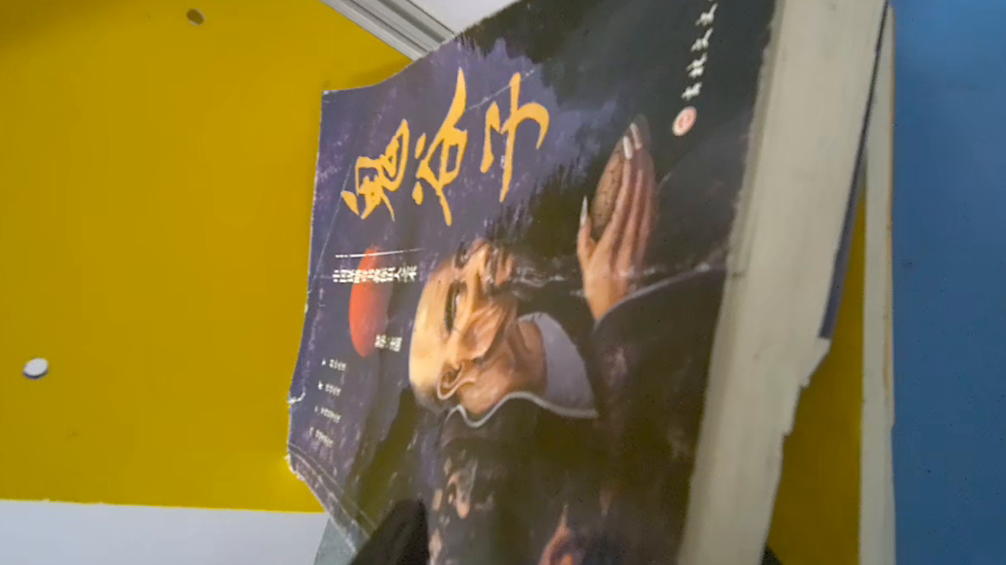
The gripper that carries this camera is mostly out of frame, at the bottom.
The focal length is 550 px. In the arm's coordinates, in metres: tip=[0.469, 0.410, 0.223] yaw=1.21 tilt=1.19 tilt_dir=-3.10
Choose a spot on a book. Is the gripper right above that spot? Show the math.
Book: at (589, 191)
Where the gripper would land: (553, 534)
Error right in the image ≈ 0.023 m
Error up in the image ≈ 0.047 m
Image right, in the arm's axes = (cos(yaw), sin(yaw)) = (cos(1.21), sin(1.21)) = (0.353, 0.936)
Image up, in the arm's axes = (-sin(yaw), cos(yaw)) = (-0.936, 0.353)
Move = error right · image right + error up · image up = 0.023 · (0.353, 0.936) + 0.047 · (-0.936, 0.353) = (-0.036, 0.038) m
Target = tip + move = (0.469, 0.410) + (-0.036, 0.038) = (0.433, 0.448) m
Distance to move = √((-0.036)² + 0.038²) = 0.052 m
Lined up (within 0.02 m)? 0.052 ≥ 0.02, so no
